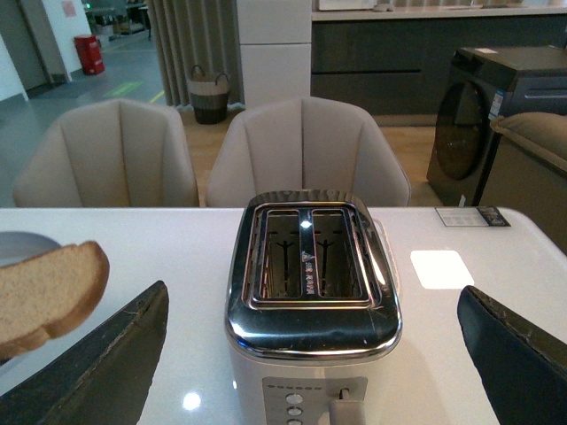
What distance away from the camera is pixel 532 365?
0.241ft

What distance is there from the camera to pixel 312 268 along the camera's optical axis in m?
0.332

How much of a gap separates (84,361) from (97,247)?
0.249 metres

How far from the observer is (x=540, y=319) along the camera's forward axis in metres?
0.526

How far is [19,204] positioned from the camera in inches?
34.10

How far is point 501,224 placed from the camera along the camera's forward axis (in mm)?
721

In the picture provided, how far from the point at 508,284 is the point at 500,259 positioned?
6.5 centimetres

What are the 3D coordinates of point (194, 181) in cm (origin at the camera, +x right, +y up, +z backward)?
(-22.6, 8.8, -89.5)

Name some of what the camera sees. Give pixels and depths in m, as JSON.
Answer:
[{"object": "card", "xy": [472, 217], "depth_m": 0.742}, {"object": "toaster", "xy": [311, 336], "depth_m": 0.269}, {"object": "bread", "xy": [44, 292], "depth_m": 0.251}]

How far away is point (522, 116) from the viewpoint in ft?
4.814

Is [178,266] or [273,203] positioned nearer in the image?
[273,203]

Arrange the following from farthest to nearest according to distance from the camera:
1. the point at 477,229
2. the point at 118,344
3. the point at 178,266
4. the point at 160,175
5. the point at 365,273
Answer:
the point at 160,175 → the point at 477,229 → the point at 178,266 → the point at 365,273 → the point at 118,344

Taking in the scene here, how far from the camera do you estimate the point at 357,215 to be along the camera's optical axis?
16.18 inches

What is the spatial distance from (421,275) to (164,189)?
673mm

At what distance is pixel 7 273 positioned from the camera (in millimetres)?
257

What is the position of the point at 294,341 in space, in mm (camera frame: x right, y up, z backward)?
(8, -94, -266)

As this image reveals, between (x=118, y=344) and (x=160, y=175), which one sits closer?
(x=118, y=344)

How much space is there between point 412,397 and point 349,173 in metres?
0.596
